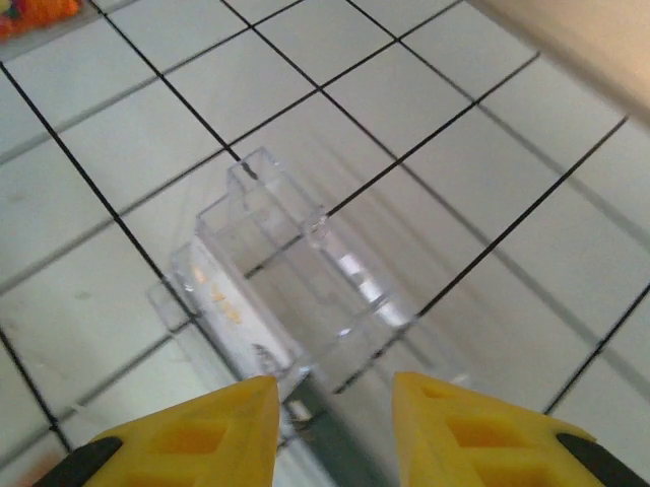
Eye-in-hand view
**Question:** How far should the hand move laterally to line up with the tray located at (290,279) in inches? Format: JSON Count right as positive.
**Answer:** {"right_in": -1}

**Question:** How far are the pincers' tips from the whitish card located at (231,304) in inches? Format: JSON
**Answer:** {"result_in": 5}

**Question:** Could you estimate how far the dark card located at (340,451) is from the fingertips of the gripper in inches? Format: JSON
**Answer:** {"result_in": 5}

**Question:** Along the approach direction, how far must the gripper still advance to reach the tray located at (290,279) in inches? Format: JSON
**Answer:** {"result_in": 7}

